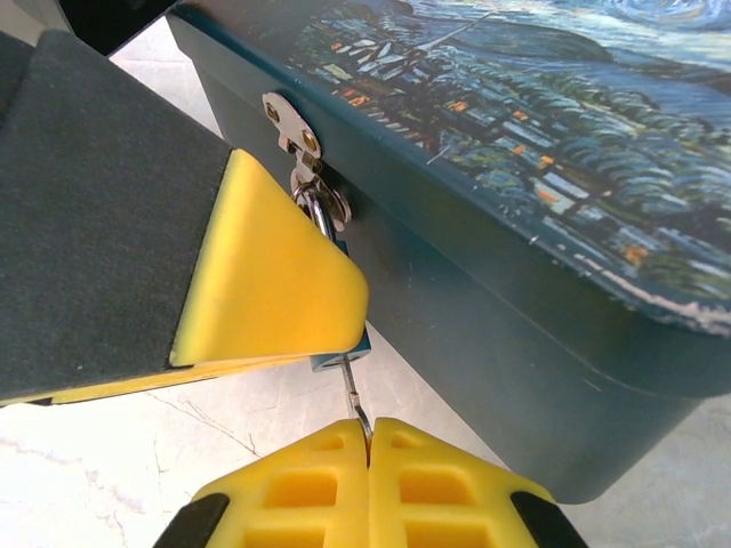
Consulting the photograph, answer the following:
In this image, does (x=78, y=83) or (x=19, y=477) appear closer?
(x=78, y=83)

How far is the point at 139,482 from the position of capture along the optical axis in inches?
6.82

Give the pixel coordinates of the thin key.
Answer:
[355, 394]

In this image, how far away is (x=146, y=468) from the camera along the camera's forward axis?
0.175 m

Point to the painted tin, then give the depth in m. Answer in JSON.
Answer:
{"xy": [514, 171], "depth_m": 0.065}

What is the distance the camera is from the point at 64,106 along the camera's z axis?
63 mm

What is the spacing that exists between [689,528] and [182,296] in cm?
14.7

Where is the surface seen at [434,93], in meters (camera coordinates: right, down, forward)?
(0.014, -0.033, 0.082)

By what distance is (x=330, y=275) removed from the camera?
0.088 m

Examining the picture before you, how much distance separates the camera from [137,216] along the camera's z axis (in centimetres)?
6.4

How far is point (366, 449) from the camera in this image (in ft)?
0.252

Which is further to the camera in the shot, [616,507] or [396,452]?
[616,507]

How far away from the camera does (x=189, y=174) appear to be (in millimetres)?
69

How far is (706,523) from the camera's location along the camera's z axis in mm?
123

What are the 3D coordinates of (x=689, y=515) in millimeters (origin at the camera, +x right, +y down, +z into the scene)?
(92, 67, 125)

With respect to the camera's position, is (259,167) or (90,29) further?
(90,29)

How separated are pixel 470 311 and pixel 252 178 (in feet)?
0.166

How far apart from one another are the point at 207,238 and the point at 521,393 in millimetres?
72

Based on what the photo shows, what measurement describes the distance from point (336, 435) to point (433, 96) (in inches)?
2.54
